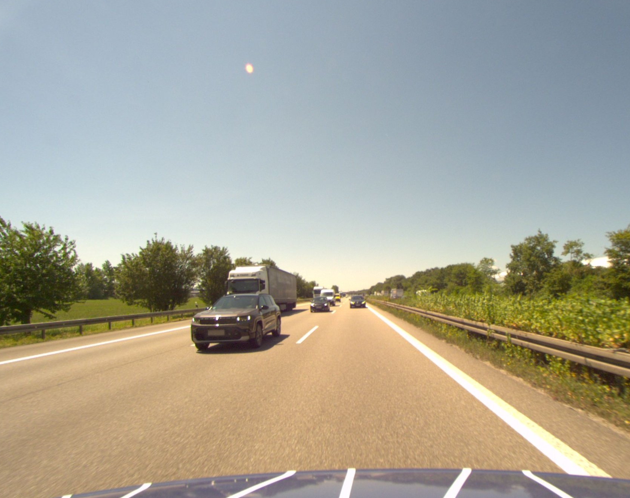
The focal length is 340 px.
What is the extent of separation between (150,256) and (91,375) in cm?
2530

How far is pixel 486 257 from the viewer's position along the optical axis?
67327 millimetres

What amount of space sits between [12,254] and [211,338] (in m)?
18.0

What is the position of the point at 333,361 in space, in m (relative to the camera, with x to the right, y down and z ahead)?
(0.50, 2.79, 8.17)

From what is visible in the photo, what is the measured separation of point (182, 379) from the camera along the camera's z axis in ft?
23.4

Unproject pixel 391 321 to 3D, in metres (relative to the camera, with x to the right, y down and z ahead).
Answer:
(4.45, 4.16, 18.80)

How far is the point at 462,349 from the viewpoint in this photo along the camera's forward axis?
333 inches

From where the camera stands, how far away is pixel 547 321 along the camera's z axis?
6.02 meters

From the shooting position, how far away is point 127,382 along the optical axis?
7121 millimetres

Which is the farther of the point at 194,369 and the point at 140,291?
the point at 140,291

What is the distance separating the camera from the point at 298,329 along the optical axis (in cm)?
1631

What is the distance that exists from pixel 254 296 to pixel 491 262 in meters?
60.3

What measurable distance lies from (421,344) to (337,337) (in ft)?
10.9

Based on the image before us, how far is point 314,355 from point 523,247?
5113cm

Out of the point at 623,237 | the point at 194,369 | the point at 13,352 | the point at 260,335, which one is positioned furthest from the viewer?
the point at 623,237

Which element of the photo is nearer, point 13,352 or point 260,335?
point 260,335

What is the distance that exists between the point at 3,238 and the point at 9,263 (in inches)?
58.3

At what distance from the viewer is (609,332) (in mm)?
4255

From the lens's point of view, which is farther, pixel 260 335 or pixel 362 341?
pixel 362 341

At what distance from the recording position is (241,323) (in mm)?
9817

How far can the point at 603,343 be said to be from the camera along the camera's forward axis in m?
4.41

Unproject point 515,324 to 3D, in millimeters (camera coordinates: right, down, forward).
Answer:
(4130, 1531, 6425)

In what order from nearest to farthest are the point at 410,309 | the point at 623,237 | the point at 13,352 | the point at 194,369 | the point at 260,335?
the point at 194,369 < the point at 260,335 < the point at 13,352 < the point at 410,309 < the point at 623,237
